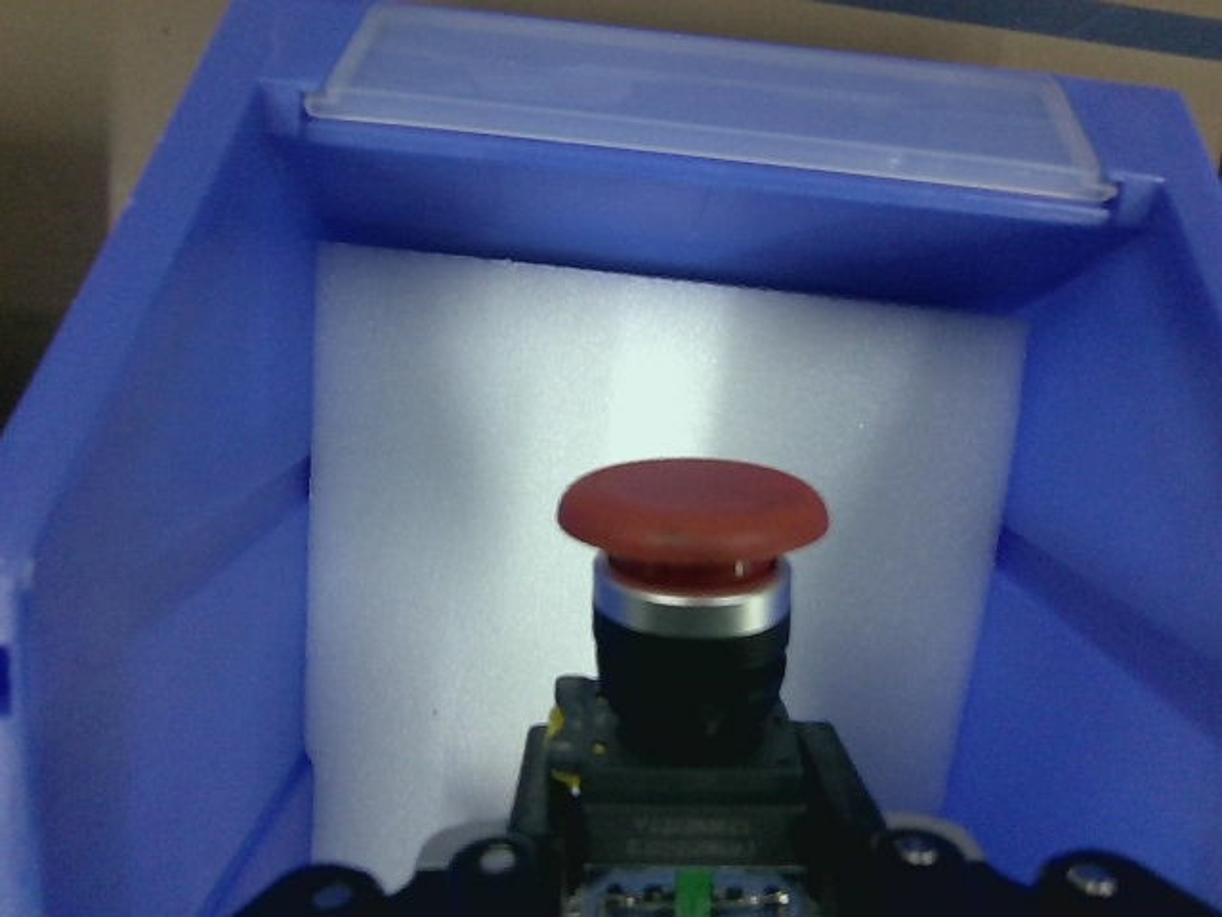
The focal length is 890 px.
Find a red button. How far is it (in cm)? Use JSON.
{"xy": [680, 524], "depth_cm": 12.9}
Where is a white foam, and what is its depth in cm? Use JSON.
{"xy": [478, 383], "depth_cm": 21.8}
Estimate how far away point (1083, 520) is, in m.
0.192
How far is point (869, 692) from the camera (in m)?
0.236
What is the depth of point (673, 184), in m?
0.174
